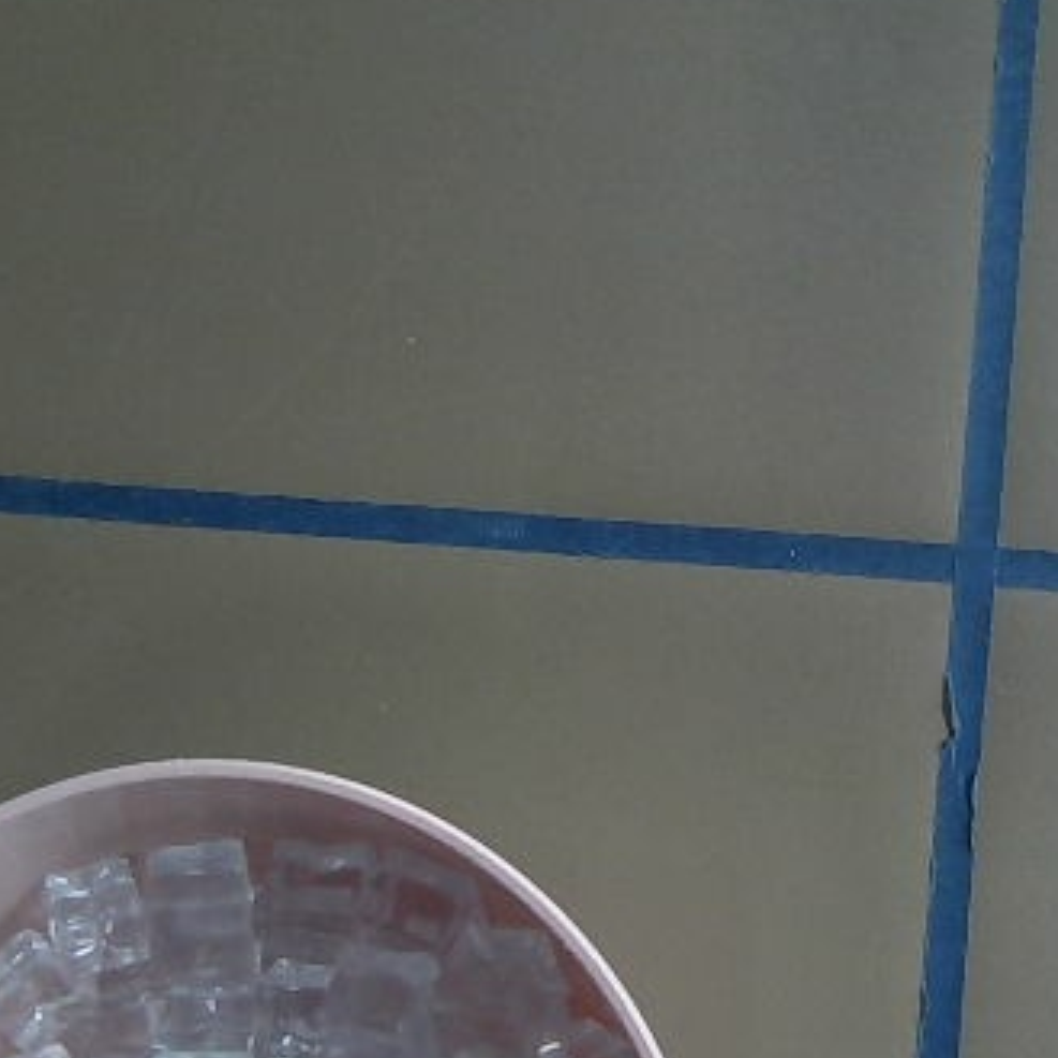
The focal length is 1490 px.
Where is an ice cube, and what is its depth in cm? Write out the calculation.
Position in the image: (17, 982)
Edges: (1, 949), (47, 1041)
Size in pixels = √((47 − 1)² + (1041 − 949)²) = 103 px
Physical size ≈ 2.3 cm
Depth = focal length × physical size ÷ size in pixels = 1490 × 2.3 ÷ 103 = 33.3 cm
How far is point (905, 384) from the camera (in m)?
0.385
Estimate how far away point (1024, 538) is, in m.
0.378
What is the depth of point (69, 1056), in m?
0.339
